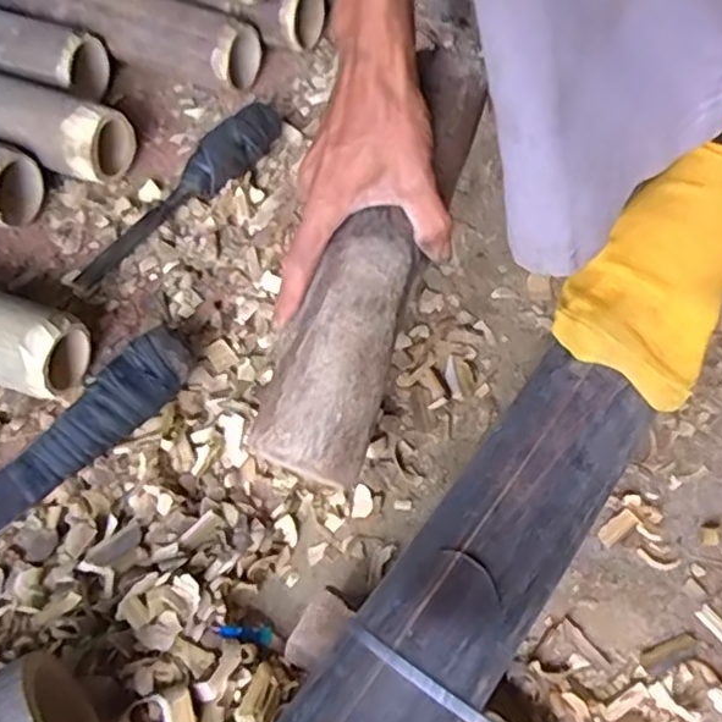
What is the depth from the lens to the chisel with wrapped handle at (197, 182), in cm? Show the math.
Edges: (72, 280), (280, 113)
Physical span across the view ≈ 20.3 cm
Span in pixels = √((280 − 72)² + (280 − 113)²) = 267 px
Focal length ≈ 740 px
Distance = focal length × physical span / span in pixels = 740 × 20.3 / 267 = 56.3 cm
